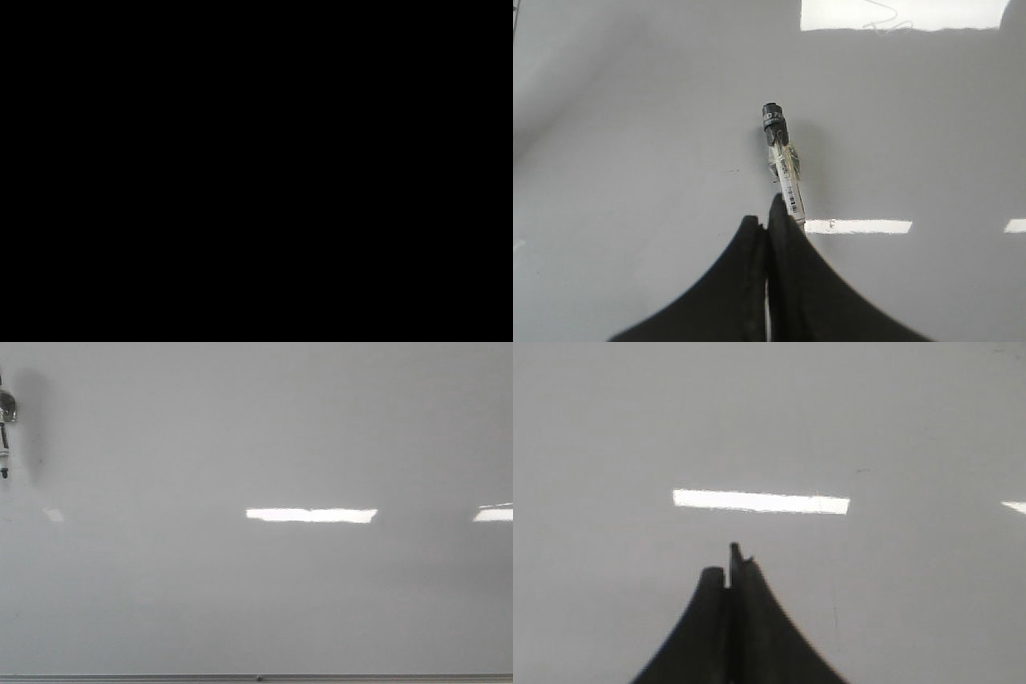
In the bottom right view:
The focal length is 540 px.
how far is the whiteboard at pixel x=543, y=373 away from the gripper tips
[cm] The whiteboard at pixel x=543, y=373 is 30 centimeters away.
